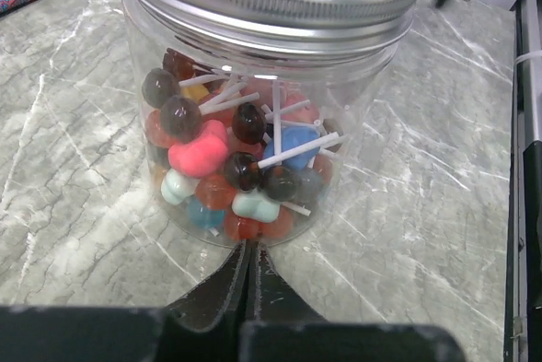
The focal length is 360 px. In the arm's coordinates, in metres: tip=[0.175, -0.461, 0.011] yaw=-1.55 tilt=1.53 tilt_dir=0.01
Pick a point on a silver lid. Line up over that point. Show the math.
Silver lid: pixel (269, 6)
Going straight down, the gripper lands at: (253, 250)
Error right in the image ≈ -0.009 m (as if seen from straight overhead; perspective puts the point's pixel right of the landing spot)
Error up in the image ≈ 0.003 m
Image right, in the arm's axes = (cos(yaw), sin(yaw)) = (cos(-1.55), sin(-1.55)) = (0.021, -1.000)
Image up, in the arm's axes = (-sin(yaw), cos(yaw)) = (1.000, 0.021)
Move = error right * image right + error up * image up = -0.009 * (0.021, -1.000) + 0.003 * (1.000, 0.021) = (0.003, 0.009) m
New position = tip + move = (0.175, -0.461) + (0.003, 0.009) = (0.178, -0.452) m
Distance to move = sqrt(0.003^2 + 0.009^2) = 0.009 m
Lined up to begin with (within 0.02 m)? 0.009 < 0.02, so yes
